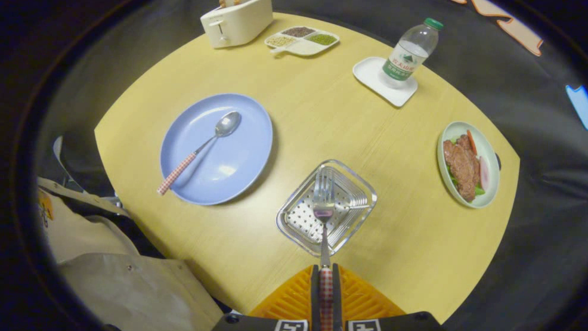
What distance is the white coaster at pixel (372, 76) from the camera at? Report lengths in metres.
Approx. 0.365 m.

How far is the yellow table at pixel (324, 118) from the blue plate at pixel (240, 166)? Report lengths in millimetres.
Approx. 173 mm.

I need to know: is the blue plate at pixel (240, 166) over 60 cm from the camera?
No.

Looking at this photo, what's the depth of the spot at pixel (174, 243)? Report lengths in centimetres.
Approx. 28.6 cm.

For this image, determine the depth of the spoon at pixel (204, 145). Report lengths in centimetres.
Approx. 32.0 cm.

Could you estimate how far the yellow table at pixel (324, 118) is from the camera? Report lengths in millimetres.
Approx. 341 mm.

